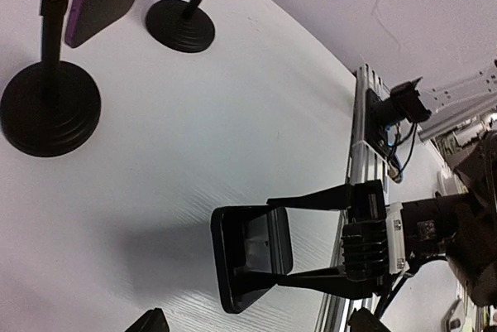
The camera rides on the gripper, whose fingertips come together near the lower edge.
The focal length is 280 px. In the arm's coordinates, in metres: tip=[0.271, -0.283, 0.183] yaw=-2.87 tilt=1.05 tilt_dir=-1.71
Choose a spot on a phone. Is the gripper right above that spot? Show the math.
Phone: at (96, 7)
Where the gripper would land: (145, 315)
Gap right in the picture ≈ -0.102 m
Gap up in the picture ≈ 0.151 m
Picture right, in the arm's axes = (cos(yaw), sin(yaw)) = (cos(-2.87), sin(-2.87)) = (-0.963, -0.268)
Picture up, in the arm's axes = (-sin(yaw), cos(yaw)) = (0.268, -0.963)
Move = gap right × picture right + gap up × picture up = -0.102 × (-0.963, -0.268) + 0.151 × (0.268, -0.963) = (0.139, -0.118) m
Goal = tip + move = (0.271, -0.283) + (0.139, -0.118) = (0.410, -0.401) m
Distance to move = √(0.139² + (-0.118)²) = 0.182 m
Lined up (within 0.02 m)? 0.182 ≥ 0.02, so no
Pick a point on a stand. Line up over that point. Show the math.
Stand: at (175, 22)
Where the gripper would land: (145, 315)
Gap right in the picture ≈ -0.041 m (measured in the arm's xy plane; from this camera angle, the point appears right of the landing spot)
Gap up in the picture ≈ 0.372 m
Picture right, in the arm's axes = (cos(yaw), sin(yaw)) = (cos(-2.87), sin(-2.87)) = (-0.963, -0.268)
Picture up, in the arm's axes = (-sin(yaw), cos(yaw)) = (0.268, -0.963)
Move = gap right × picture right + gap up × picture up = -0.041 × (-0.963, -0.268) + 0.372 × (0.268, -0.963) = (0.139, -0.347) m
Goal = tip + move = (0.271, -0.283) + (0.139, -0.347) = (0.410, -0.630) m
Distance to move = √(0.139² + (-0.347)²) = 0.374 m
Lined up before the move (within 0.02 m)? 0.374 ≥ 0.02, so no
